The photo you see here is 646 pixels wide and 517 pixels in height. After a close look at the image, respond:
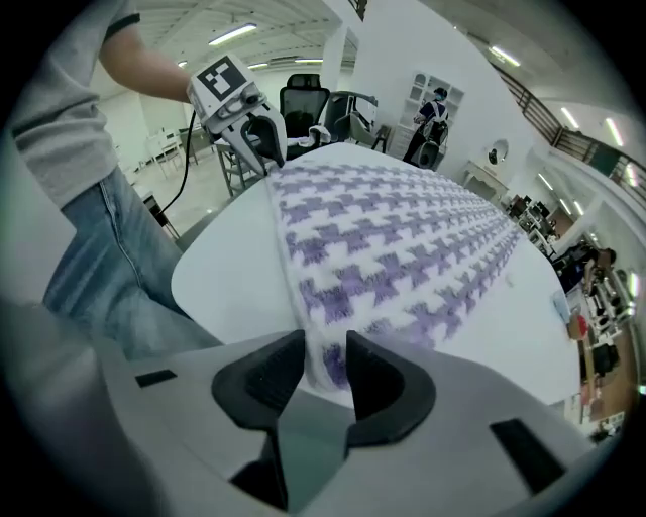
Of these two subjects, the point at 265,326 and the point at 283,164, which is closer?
the point at 265,326

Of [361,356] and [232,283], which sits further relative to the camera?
[232,283]

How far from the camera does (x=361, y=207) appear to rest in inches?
7.82

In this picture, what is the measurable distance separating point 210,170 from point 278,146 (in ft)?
14.562

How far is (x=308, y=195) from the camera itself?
20.3 centimetres

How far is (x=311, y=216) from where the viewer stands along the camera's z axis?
0.586 feet

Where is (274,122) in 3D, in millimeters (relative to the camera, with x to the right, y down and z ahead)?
(-87, -233, 197)

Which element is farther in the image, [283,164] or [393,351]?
[283,164]

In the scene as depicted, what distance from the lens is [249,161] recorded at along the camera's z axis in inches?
7.94

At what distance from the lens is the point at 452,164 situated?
3123 millimetres

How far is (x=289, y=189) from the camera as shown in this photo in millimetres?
207

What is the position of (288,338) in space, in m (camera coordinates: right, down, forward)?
(-0.025, 0.052, 0.093)

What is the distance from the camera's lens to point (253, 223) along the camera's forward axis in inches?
6.78

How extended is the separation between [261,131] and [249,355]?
0.328m

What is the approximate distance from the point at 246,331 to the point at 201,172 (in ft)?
15.722

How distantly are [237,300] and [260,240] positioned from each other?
0.224 feet

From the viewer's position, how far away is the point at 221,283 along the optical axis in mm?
130

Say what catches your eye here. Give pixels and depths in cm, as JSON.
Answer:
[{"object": "towel", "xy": [395, 242], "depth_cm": 16.9}]
